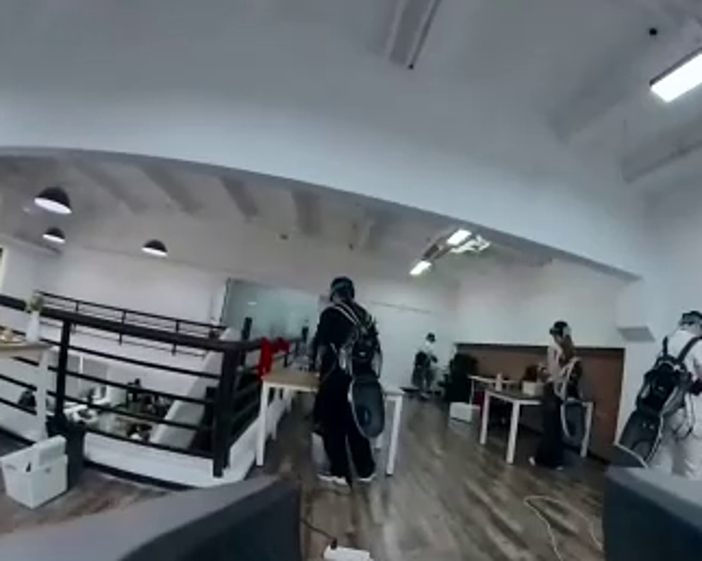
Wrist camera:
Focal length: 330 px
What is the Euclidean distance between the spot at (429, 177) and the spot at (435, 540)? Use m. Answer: 2.6 m
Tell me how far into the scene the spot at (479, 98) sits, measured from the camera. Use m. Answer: 2.6 m
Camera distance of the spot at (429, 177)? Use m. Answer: 2.5 m
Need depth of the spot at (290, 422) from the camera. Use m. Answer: 4.0 m
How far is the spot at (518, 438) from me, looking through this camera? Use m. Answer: 3.9 m
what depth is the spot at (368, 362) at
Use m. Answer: 2.5 m
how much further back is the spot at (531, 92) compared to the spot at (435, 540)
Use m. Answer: 0.9 m
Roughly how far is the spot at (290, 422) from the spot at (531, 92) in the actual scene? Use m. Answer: 4.5 m
